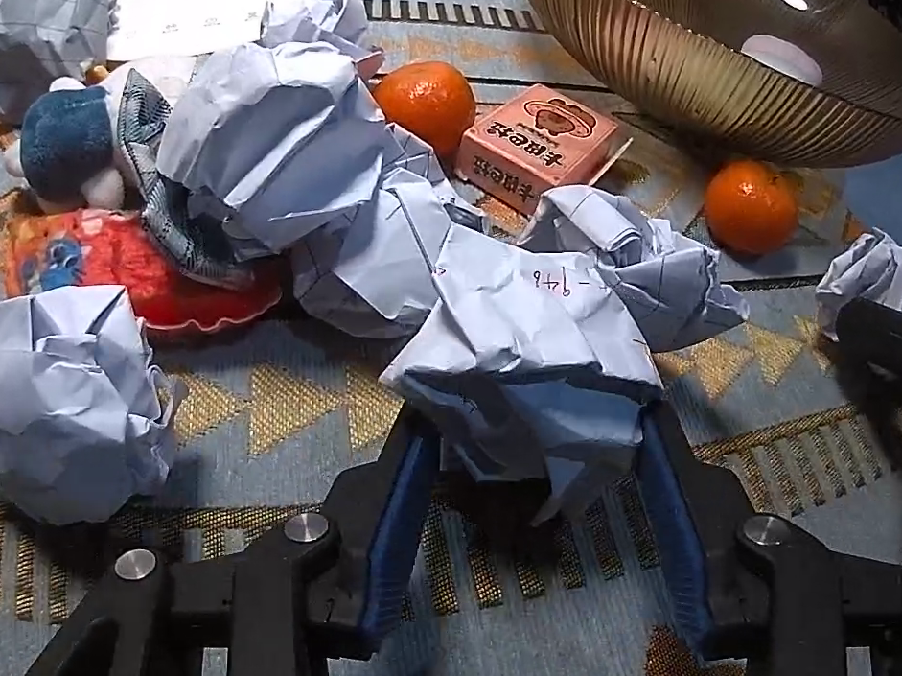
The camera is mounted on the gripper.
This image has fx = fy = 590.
Which half of the photo could you skip when looking for the red pouch, left or right? Answer in JSON.
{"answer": "right"}

Nudge the red pouch a little rightward in the picture: are the small paper ball at column 884, row 277 and the red pouch then closer together or further apart? Answer in JSON.
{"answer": "closer together"}

A puck slides from the small paper ball at column 884, row 277 horizontally toward the left border of the image. Will it go over the image's central vertical line? Answer in JSON.
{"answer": "yes"}

